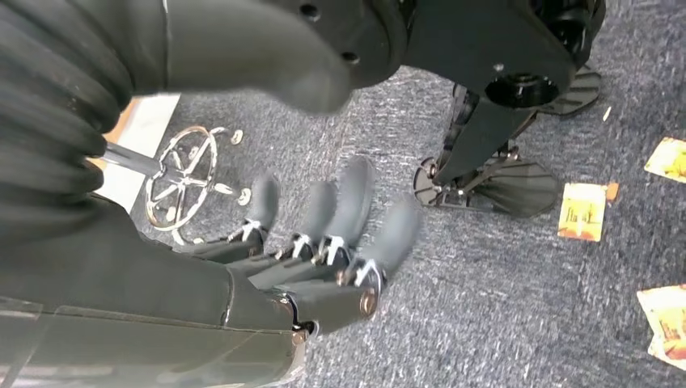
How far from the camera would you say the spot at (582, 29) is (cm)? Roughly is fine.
21 centimetres
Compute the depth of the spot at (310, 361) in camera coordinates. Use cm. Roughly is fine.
74 centimetres
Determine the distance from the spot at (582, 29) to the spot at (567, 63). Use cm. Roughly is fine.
2 centimetres
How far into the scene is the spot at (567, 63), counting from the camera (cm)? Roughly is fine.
21 centimetres
